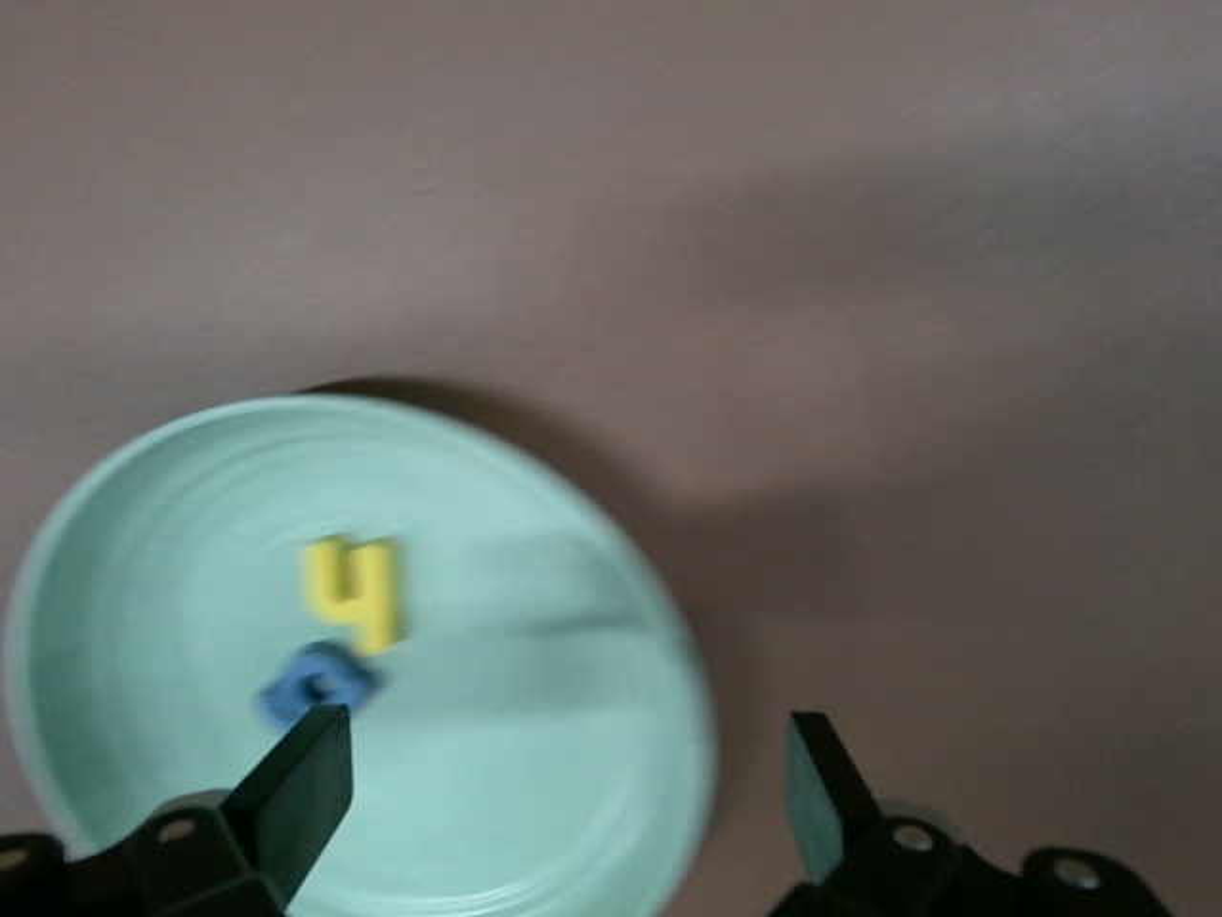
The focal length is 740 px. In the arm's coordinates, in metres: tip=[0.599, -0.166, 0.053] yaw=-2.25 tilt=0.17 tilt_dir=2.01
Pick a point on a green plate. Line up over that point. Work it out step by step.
Green plate: pixel (531, 740)
Going straight down, the gripper lands at: (594, 638)
Error right in the picture ≈ -0.021 m
Error up in the picture ≈ -0.036 m
Picture right, in the arm's axes = (cos(yaw), sin(yaw)) = (cos(-2.25), sin(-2.25)) = (-0.628, -0.778)
Picture up, in the arm's axes = (-sin(yaw), cos(yaw)) = (0.778, -0.628)
Move = error right * picture right + error up * picture up = -0.021 * (-0.628, -0.778) + (-0.036) * (0.778, -0.628) = (-0.015, 0.039) m
Goal = tip + move = (0.599, -0.166) + (-0.015, 0.039) = (0.584, -0.127) m
Distance to move = sqrt((-0.015)^2 + 0.039^2) = 0.042 m
Lined up already (within 0.02 m)? 0.042 >= 0.02, so no
